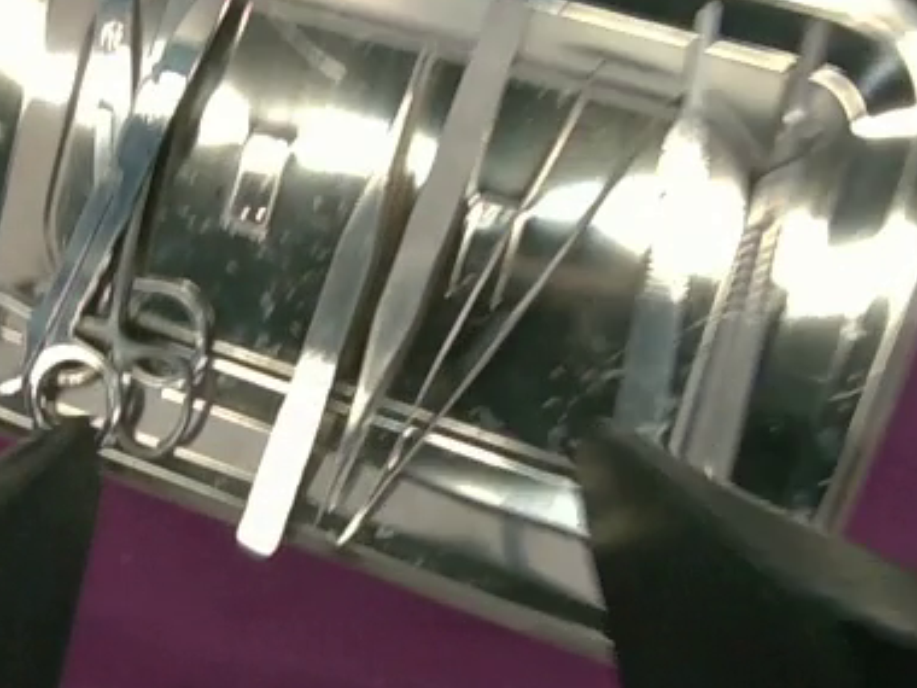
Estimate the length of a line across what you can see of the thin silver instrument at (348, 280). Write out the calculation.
Real size ≈ 12.8 cm
Edges: (253, 551), (427, 59)
Apparent size = √((427 − 253)² + (551 − 59)²) = 522 px
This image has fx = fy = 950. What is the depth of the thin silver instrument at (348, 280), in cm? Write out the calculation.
Depth = focal length × real size ÷ apparent size = 950 × 12.8 ÷ 522 = 23.3 cm
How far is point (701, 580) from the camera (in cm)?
9.9
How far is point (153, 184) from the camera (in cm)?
24.4
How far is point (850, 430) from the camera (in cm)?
21.2
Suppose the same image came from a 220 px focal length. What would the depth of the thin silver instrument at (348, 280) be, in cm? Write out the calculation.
Depth = focal length × real size ÷ apparent size = 220 × 12.8 ÷ 522 = 5.4 cm
